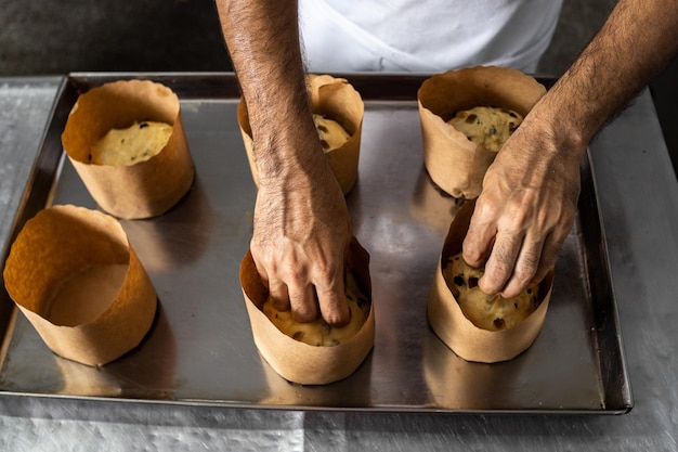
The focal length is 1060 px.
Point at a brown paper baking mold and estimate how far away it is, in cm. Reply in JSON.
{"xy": [463, 326], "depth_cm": 96.5}
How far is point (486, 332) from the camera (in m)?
0.953
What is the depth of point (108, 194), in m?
1.074
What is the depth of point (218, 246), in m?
1.092
